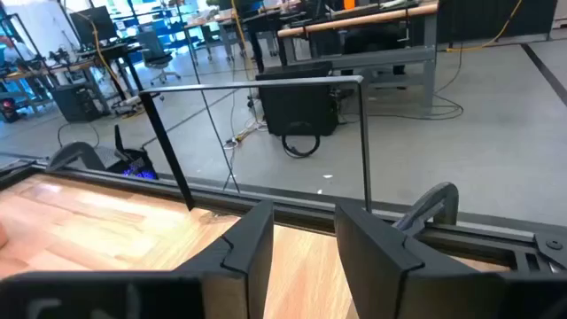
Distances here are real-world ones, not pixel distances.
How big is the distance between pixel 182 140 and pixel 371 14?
2.076m

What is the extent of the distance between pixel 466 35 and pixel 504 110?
178.4cm

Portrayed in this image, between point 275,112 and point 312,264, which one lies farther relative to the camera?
point 275,112

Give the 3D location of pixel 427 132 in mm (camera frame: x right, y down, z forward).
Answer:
(1125, -227, 2195)

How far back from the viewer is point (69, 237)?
0.390 m

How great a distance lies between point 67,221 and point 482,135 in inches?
93.81

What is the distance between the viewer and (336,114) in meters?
2.403

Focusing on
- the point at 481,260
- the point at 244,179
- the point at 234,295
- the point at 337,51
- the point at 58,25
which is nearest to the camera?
the point at 234,295

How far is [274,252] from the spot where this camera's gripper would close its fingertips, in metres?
0.140

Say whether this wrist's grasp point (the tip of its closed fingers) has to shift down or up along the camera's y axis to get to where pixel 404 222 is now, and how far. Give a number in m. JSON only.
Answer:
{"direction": "down", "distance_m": 0.038}

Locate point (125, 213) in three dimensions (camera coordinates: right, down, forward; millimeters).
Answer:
(-228, 75, 416)

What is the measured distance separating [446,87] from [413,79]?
45.7cm

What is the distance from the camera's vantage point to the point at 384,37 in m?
2.386

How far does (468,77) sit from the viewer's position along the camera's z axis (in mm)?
2962

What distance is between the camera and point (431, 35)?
2153mm

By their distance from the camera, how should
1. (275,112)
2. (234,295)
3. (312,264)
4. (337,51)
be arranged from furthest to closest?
(337,51) > (275,112) > (312,264) > (234,295)

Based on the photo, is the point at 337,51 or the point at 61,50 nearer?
the point at 337,51

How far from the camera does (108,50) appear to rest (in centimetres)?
339.0

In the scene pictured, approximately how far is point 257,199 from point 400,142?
2012mm

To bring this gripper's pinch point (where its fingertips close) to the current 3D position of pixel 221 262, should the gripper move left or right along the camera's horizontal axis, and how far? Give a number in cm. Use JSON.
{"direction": "left", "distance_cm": 2.3}

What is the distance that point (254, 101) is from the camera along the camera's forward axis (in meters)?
3.350

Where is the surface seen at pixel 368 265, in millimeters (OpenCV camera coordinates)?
(24, 28, 78)

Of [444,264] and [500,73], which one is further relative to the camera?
[500,73]

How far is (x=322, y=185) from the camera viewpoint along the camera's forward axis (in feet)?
6.090

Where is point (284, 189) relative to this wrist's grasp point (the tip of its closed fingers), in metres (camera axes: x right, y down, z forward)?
(0.012, 0.162, 1.791)

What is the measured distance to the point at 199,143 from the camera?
274.2 centimetres

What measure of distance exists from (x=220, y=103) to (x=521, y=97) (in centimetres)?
311.0
